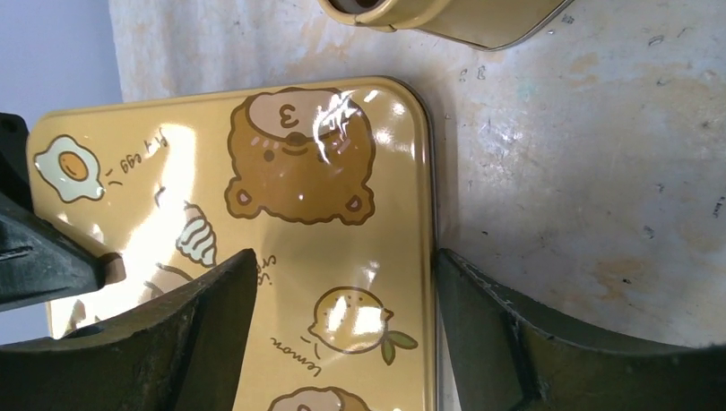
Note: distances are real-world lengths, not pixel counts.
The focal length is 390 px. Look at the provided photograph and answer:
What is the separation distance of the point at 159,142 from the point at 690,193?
0.583ft

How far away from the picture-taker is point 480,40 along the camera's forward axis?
10.5 cm

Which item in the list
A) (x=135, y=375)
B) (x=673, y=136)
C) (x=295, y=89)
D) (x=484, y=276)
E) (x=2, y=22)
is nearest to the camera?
(x=135, y=375)

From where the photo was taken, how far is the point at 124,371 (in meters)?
0.061

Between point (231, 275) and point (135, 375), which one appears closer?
point (135, 375)

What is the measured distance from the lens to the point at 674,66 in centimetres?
9.1

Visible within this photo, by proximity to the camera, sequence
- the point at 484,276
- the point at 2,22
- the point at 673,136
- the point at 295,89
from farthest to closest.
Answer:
the point at 2,22 > the point at 295,89 > the point at 484,276 > the point at 673,136

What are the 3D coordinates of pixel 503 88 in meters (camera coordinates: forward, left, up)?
(0.123, -0.044, 0.037)

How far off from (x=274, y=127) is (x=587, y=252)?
114mm

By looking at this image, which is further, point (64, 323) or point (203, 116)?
point (64, 323)

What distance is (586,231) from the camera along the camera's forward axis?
11.2 centimetres

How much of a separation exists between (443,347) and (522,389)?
8.6cm

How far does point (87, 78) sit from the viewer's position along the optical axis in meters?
0.515

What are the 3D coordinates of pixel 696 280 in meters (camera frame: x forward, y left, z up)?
(0.095, -0.082, -0.018)

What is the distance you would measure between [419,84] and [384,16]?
0.073 m

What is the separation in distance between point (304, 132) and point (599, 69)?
3.77 inches

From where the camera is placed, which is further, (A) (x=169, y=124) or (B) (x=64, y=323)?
(B) (x=64, y=323)

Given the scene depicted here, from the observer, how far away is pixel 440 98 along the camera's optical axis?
0.463 ft

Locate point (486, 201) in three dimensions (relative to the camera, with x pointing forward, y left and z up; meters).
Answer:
(0.135, -0.043, 0.001)

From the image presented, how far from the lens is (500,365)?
0.288ft

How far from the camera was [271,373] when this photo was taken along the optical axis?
6.65 inches

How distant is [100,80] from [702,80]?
63.2 cm

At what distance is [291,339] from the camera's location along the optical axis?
0.163 meters
